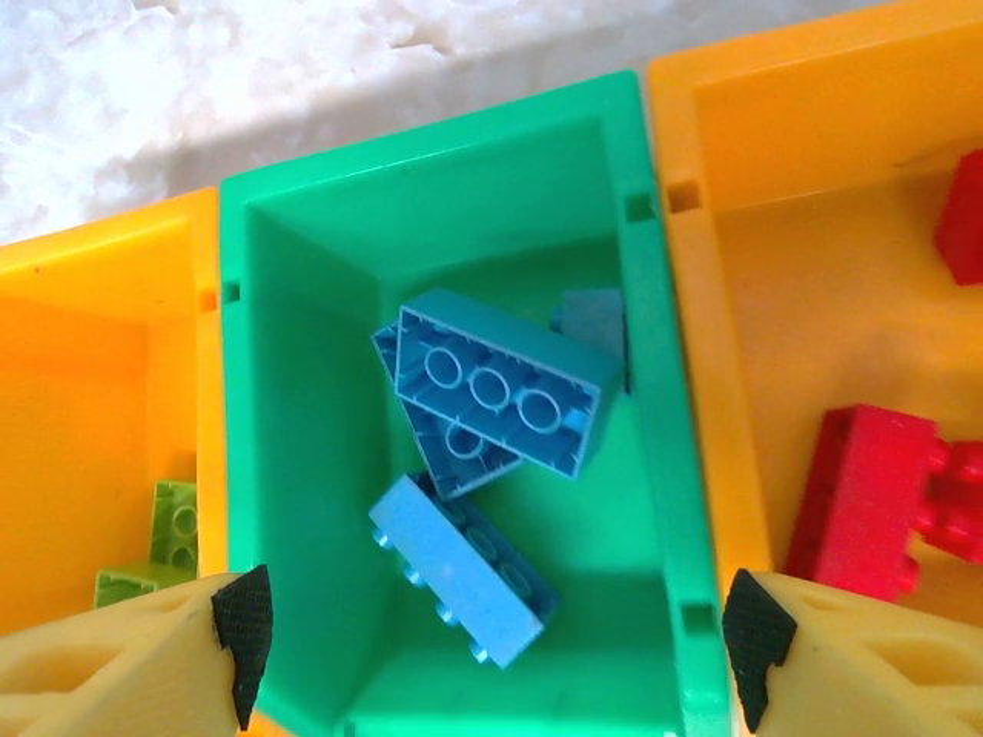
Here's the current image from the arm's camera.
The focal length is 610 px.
If the camera panned left, would the orange bin near column 810, row 142's distance from the centre of the view grow?
yes
Slicing the image top to bottom at a point between the red lego near column 960, row 226 and the small blue brick near column 489, row 591, would the red lego near column 960, row 226 be in the right or left half?
right
After rotating the picture a whole turn, is the small blue brick near column 489, row 591 on the left or right of the red lego near column 960, row 226?
left
If the photo were flipped horizontally, which side would the orange bin near column 810, row 142 be on, left or right?
left
